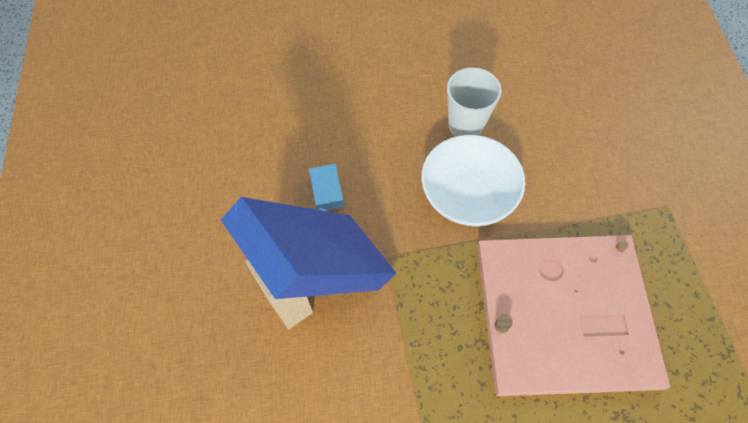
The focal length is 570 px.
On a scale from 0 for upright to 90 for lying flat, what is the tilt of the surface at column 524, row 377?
90 degrees

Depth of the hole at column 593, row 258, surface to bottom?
0.4 cm

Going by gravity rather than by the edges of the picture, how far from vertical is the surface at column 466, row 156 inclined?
51 degrees

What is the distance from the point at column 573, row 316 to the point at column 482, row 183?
23.9 cm

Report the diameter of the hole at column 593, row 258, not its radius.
1.2 cm

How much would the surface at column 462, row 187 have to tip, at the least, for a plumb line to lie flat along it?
90 degrees

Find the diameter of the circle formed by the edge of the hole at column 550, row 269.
3.5 cm

